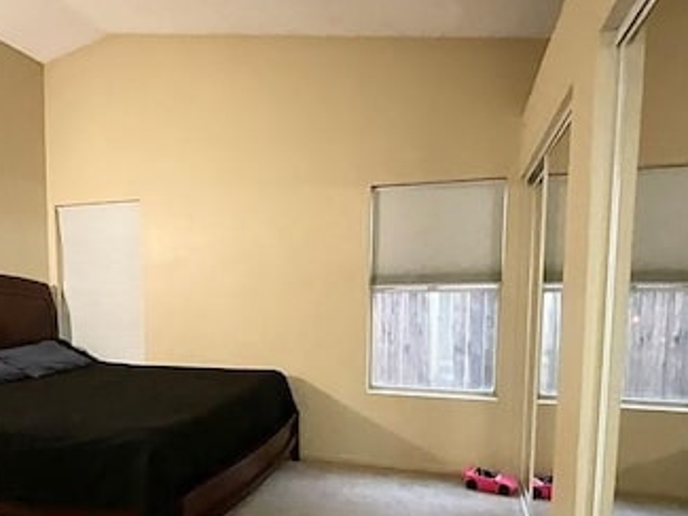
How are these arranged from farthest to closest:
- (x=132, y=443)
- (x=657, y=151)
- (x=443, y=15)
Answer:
(x=443, y=15) > (x=132, y=443) > (x=657, y=151)

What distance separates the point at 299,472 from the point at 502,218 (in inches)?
83.5

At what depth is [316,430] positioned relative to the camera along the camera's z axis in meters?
4.43

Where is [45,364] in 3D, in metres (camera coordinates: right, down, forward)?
(-2.15, 0.76, 4.23)

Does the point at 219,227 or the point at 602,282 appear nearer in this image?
the point at 602,282

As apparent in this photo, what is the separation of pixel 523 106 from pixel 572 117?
2048mm

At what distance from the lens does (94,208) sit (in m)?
4.98

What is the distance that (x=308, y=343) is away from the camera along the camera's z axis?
14.7 feet

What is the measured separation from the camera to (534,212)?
400 cm

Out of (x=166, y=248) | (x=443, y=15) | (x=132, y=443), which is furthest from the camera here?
(x=166, y=248)

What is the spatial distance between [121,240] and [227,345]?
1237mm

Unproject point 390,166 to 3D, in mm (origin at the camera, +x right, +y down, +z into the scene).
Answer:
(282, -584, 4418)

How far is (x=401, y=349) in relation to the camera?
4.41 meters

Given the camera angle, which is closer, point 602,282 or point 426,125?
point 602,282

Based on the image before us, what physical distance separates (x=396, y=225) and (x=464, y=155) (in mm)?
603

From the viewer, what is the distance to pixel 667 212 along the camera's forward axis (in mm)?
1973

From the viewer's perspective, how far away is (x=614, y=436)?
1.86 meters

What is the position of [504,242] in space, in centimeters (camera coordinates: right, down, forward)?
(99, -7, 422)

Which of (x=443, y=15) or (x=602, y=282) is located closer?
(x=602, y=282)

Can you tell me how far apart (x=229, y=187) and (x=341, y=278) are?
42.1 inches

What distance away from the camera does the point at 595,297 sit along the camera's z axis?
192 cm

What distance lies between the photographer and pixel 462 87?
171 inches

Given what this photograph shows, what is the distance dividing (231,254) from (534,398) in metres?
2.30
